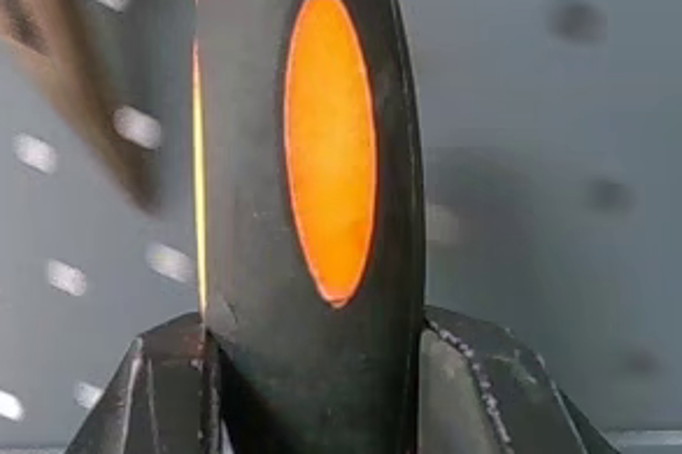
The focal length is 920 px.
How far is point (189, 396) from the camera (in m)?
0.08
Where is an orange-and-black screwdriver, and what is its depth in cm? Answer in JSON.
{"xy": [306, 166], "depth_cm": 8.6}
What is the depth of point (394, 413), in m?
0.09
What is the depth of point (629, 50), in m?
0.13
